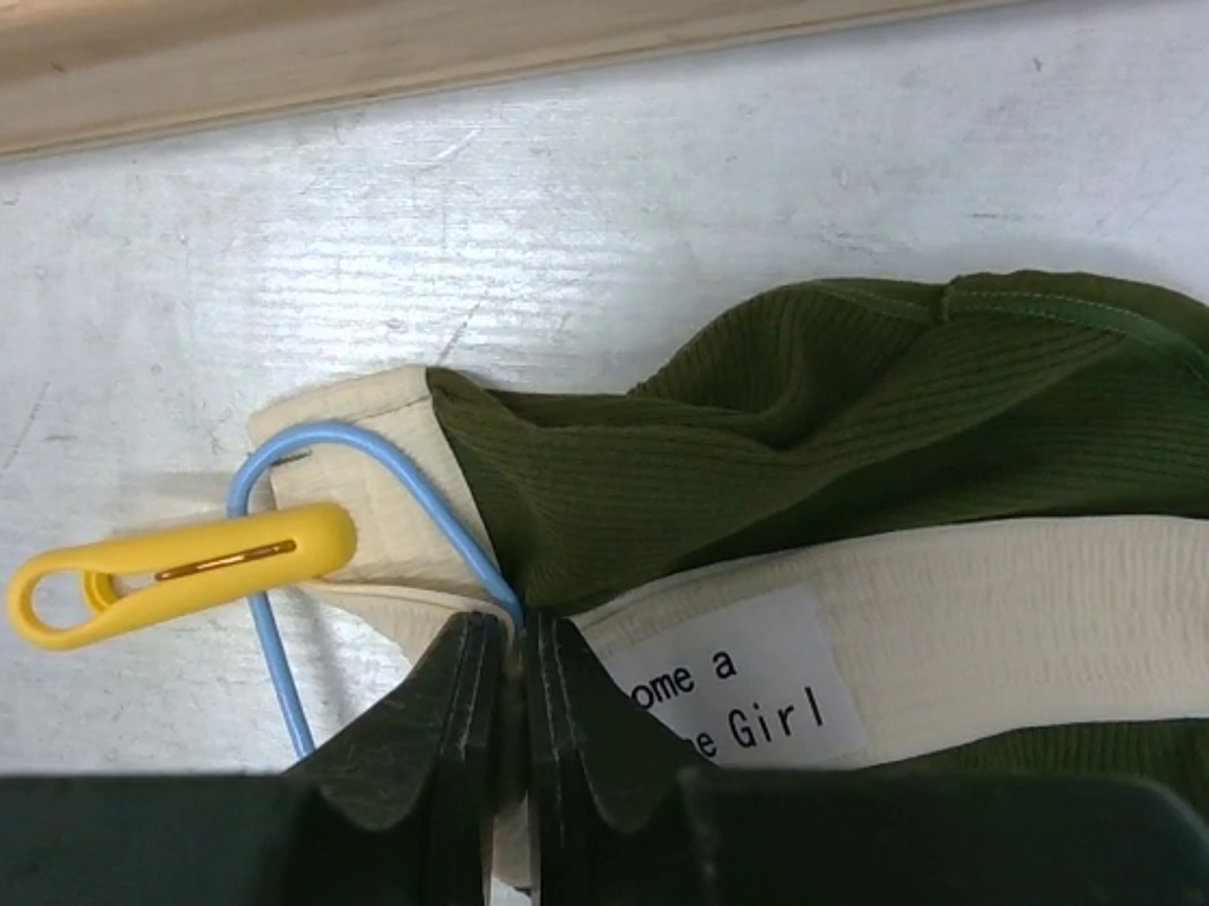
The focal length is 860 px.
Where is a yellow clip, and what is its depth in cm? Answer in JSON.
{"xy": [213, 563], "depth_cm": 15.0}
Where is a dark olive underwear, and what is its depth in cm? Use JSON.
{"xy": [838, 409], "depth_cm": 13.6}
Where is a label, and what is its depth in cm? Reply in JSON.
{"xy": [742, 680], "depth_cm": 14.8}
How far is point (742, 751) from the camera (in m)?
0.146
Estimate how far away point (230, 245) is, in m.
0.158
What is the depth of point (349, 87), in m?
0.141
